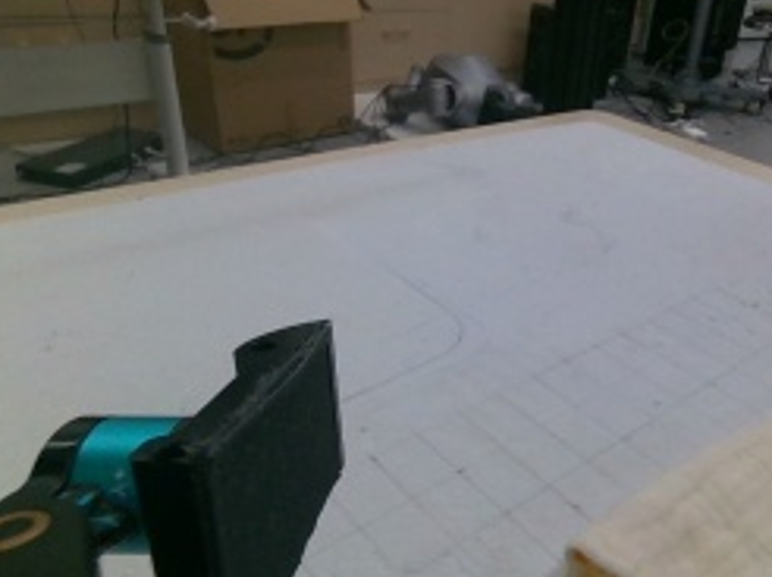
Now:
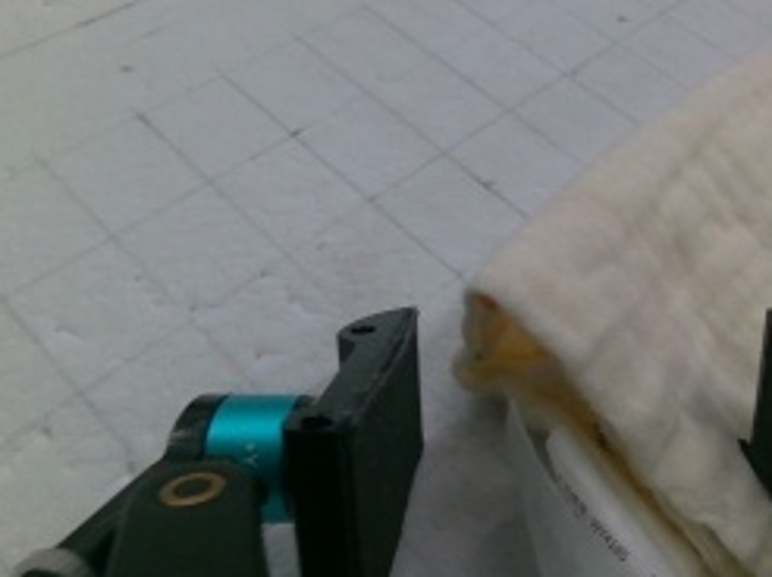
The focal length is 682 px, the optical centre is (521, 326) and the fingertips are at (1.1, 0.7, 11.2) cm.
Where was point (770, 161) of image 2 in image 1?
[745, 495]
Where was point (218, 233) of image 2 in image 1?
[418, 529]
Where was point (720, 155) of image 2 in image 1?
[713, 489]
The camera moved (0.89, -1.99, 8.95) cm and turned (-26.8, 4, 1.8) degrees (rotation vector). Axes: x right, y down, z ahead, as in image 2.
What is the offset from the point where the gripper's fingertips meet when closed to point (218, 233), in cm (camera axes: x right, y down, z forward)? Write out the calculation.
Match in image 1: (418, 529)
Lens distortion: small
With the camera's turn undone = (418, 529) rotated by (26.8, -4, -1.8) degrees = (373, 207)
Disparity in x = 373 − 218 = 155 px
Pixels from centre = 373 − 521 = -148 px
Depth = (focal length × move right − pixels from centre × move ahead) / disparity = (682 × 0.89 − (-148) × 8.95) / 155 = (606.98 − (-1324.6)) / 155 = 1931.58 / 155 = 12.5 cm
Right of the camera = (x − centre x) × depth / focal length = (218 − 521) × 12.5 / 682 = -5.6 cm
Down from the camera = (y − centre y) × depth / focal length = (233 − 326) × 12.5 / 682 = -1.7 cm
Offset = (right, down, depth) − fingertips = (-5.6, -1.7, 12.5) − (1.1, 0.7, 11.2) = (-6.7, -2.4, 1.3) cm
Between the fingers? no
